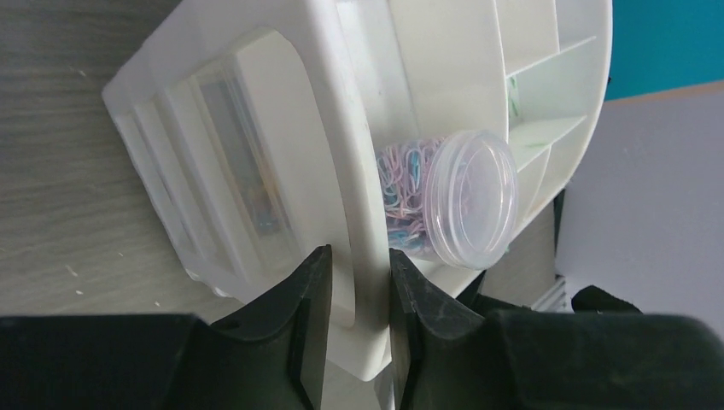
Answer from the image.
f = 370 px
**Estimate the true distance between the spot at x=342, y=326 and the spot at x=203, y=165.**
They're about 117 mm apart.

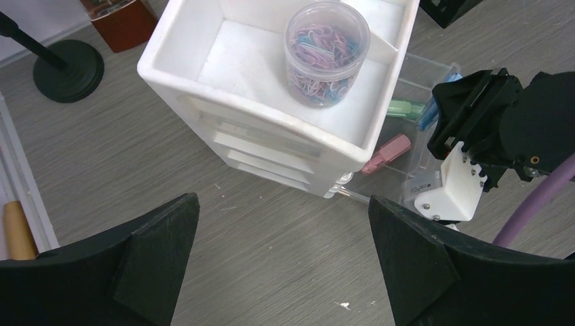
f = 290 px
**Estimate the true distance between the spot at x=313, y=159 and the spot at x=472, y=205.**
They're about 152 mm apart.

